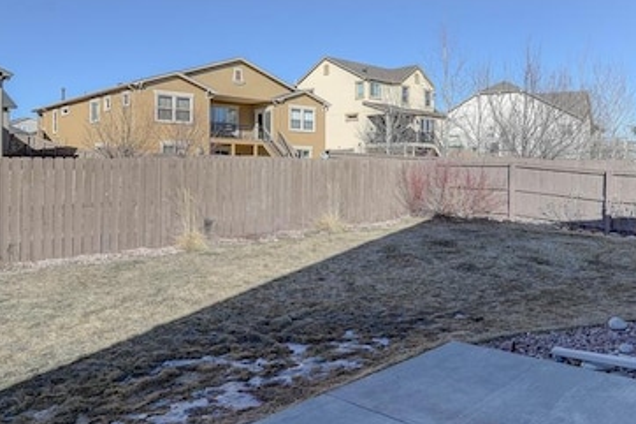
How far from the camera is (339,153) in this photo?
34.5 metres

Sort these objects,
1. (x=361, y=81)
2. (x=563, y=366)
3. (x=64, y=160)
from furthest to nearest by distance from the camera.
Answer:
(x=361, y=81) → (x=64, y=160) → (x=563, y=366)

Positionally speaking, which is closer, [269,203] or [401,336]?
[401,336]

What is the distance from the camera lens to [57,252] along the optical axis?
9.07m

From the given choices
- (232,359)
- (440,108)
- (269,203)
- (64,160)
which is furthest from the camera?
(440,108)

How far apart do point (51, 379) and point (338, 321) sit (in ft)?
8.06

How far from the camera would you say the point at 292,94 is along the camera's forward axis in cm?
3337

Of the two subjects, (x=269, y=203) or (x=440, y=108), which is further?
(x=440, y=108)

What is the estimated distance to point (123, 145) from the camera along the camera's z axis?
26.6m

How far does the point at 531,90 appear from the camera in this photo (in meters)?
20.9

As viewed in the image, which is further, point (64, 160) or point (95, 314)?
point (64, 160)

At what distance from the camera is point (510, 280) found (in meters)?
7.17

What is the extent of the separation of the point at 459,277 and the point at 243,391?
4.38 metres

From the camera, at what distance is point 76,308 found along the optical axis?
6.19 m

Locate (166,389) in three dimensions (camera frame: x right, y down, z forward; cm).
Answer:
(-99, 115, 386)

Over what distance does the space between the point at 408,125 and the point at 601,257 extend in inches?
1128

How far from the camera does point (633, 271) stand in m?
7.57

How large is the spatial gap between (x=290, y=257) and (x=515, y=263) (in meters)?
3.49

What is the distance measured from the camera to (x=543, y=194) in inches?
512

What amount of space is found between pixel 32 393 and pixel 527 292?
5.03 meters

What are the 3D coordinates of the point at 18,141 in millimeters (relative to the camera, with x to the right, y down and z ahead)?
(-15675, -3788, 30453)

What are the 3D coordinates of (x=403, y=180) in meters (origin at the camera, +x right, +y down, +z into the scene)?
(2.24, -0.84, 14.34)

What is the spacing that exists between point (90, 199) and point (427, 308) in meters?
6.08
